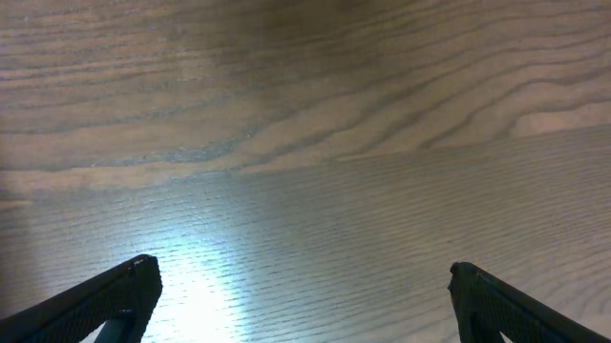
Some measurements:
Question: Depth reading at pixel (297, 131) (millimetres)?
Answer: 230

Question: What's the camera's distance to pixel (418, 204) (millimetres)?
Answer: 252

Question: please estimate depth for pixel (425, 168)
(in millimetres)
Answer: 248

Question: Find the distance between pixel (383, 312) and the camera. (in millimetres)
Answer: 261

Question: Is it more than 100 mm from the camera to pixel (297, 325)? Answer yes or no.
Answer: Yes.

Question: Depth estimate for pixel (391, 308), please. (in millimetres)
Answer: 262

